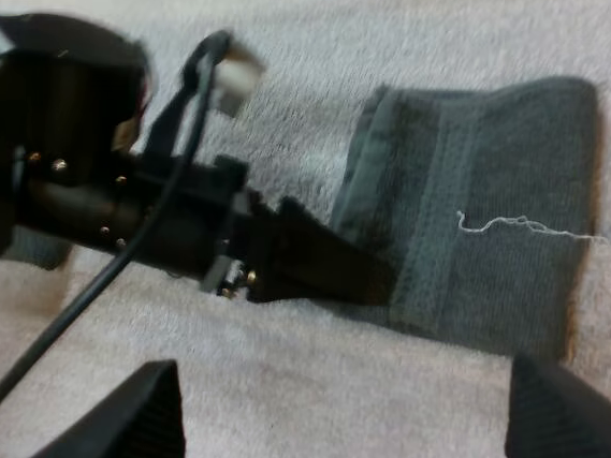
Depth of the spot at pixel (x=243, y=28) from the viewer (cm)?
49.1 cm.
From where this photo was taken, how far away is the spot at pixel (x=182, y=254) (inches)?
12.5 in.
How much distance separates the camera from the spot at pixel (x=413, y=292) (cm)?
37.8 cm.
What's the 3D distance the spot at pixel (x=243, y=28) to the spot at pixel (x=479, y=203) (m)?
0.232 m.
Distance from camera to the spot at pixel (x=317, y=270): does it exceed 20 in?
No.
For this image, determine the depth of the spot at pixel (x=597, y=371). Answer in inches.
12.9 in.
